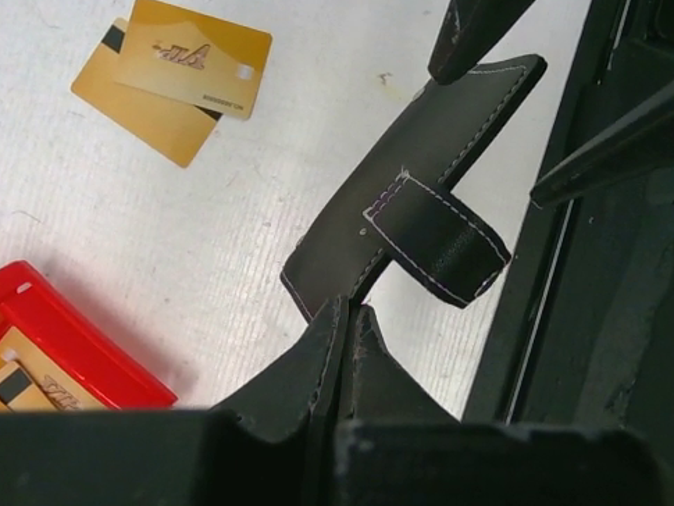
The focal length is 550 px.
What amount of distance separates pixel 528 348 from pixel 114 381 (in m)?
0.241

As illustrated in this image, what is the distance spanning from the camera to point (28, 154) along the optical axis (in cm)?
33.8

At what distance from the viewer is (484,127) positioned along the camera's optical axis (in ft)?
0.449

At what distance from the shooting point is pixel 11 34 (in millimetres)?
336

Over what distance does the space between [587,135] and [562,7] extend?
0.078m

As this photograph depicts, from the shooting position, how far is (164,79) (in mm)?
332

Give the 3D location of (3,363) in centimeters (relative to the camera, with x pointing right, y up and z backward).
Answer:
(-20.2, -6.7, -34.0)

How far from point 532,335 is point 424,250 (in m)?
0.229

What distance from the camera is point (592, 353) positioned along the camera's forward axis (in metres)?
0.328

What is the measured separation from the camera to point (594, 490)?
30mm

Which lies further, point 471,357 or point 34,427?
point 471,357

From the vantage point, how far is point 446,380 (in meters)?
0.333

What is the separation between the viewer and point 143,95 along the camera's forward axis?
1.095 feet

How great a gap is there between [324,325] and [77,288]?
0.870 ft

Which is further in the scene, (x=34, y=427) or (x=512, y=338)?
(x=512, y=338)

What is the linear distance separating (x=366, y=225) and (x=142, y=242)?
223 mm

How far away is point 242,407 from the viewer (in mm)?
81

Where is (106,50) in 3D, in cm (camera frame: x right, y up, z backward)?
(-13.8, 12.1, -33.4)

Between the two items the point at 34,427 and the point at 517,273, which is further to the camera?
the point at 517,273

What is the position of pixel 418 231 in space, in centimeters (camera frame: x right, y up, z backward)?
(2.0, 0.5, -13.4)

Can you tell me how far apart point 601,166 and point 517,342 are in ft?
0.807
